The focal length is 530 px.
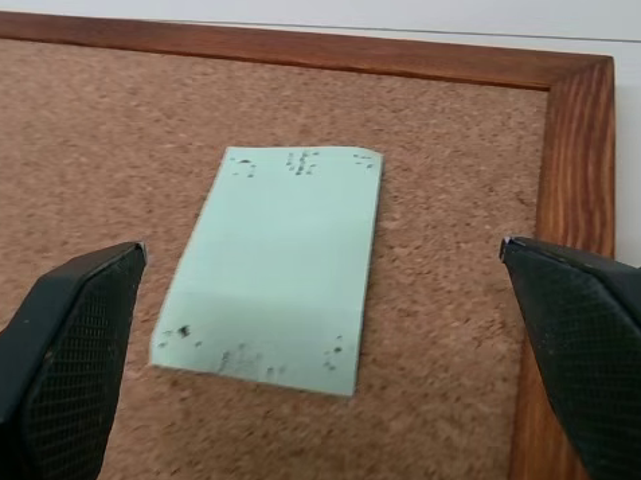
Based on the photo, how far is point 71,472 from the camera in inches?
2.58

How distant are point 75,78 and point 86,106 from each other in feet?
0.067

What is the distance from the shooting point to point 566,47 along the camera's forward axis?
0.637ft

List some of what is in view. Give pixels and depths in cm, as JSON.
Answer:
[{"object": "green note", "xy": [276, 266], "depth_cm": 13.8}]

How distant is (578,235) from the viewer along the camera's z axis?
5.25 inches

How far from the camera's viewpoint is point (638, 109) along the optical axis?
17.4 cm

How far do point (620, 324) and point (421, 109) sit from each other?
11.0cm

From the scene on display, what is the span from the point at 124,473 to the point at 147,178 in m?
0.086

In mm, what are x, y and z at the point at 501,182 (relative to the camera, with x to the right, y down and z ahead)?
(49, -16, 148)

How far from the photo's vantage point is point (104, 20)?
214 millimetres

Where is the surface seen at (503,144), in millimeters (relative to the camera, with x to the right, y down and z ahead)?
(52, -28, 156)

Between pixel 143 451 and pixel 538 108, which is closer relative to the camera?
pixel 143 451

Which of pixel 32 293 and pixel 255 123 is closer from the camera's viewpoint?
pixel 32 293

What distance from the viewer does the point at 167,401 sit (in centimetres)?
12.1

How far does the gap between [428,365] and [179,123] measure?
112mm

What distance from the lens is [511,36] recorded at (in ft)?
0.660

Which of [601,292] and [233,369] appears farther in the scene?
[233,369]

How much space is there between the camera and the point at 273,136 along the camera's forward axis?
167 millimetres
